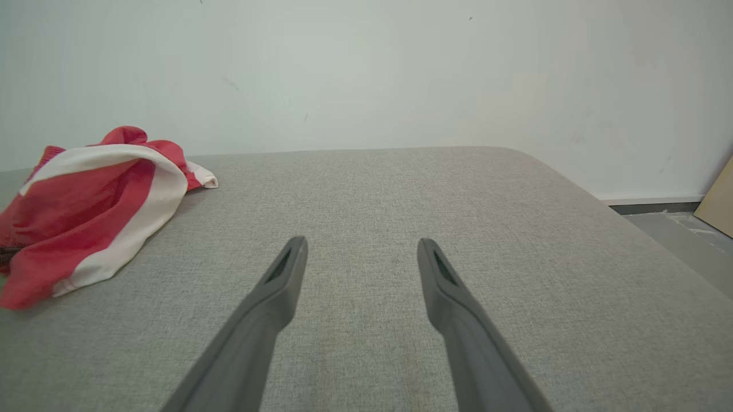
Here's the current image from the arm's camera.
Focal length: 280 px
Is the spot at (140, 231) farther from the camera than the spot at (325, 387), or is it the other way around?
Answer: The spot at (140, 231) sits farther back.
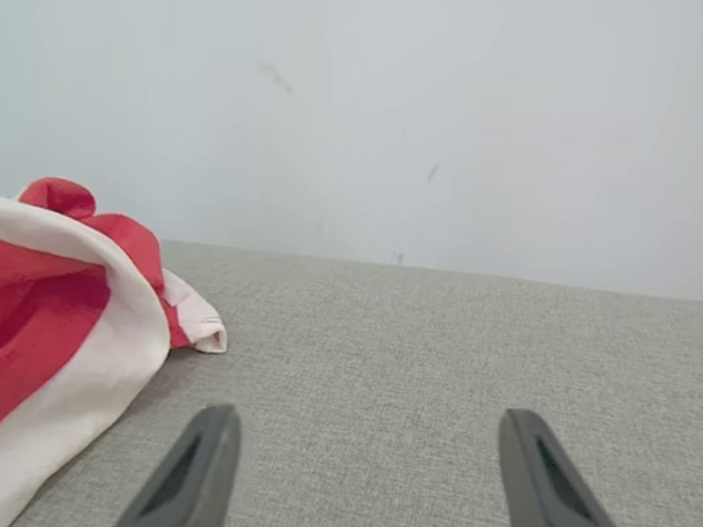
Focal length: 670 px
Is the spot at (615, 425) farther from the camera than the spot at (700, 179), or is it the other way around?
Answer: The spot at (700, 179) sits farther back.
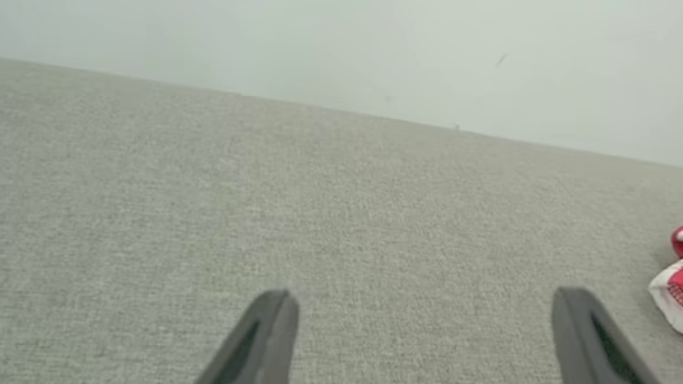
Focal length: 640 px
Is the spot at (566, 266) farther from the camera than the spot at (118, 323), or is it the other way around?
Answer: The spot at (566, 266) sits farther back.
